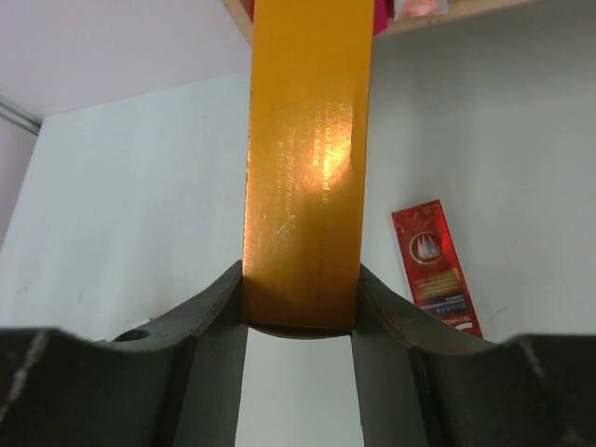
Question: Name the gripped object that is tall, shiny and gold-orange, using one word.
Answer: Box

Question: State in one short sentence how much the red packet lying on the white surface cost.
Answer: I can't tell its price from the photo.

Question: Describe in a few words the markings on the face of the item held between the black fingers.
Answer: Faint lines of small printed text

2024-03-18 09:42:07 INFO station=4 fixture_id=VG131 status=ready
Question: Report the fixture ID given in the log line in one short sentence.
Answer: The fixture ID is VG131.

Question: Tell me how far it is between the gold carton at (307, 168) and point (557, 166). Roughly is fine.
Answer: around 40 cm

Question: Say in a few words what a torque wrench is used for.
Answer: Tightening bolts to a set torque

